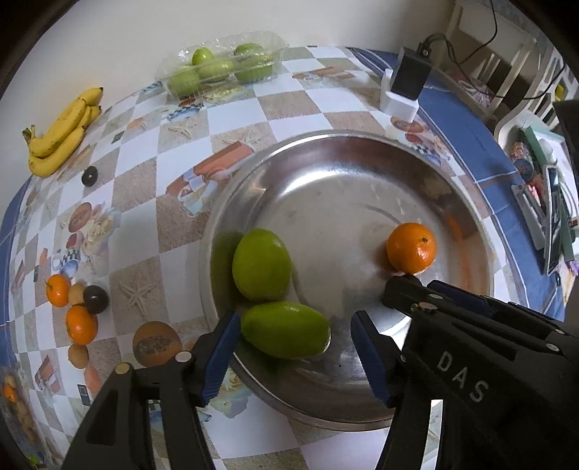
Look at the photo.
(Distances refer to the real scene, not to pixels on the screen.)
Euclidean pixel (269, 153)–pixel (168, 372) = 16 cm.
Euclidean pixel (223, 167)–pixel (261, 90) = 15 cm.
Euclidean pixel (447, 211)–pixel (333, 163) = 12 cm.
more distant: pixel (168, 372) or pixel (261, 90) = Pixel (261, 90).
pixel (223, 167) z distance from camera = 20 cm.
viewer distance to pixel (263, 277) = 13 cm.
range to pixel (269, 153) = 16 cm.
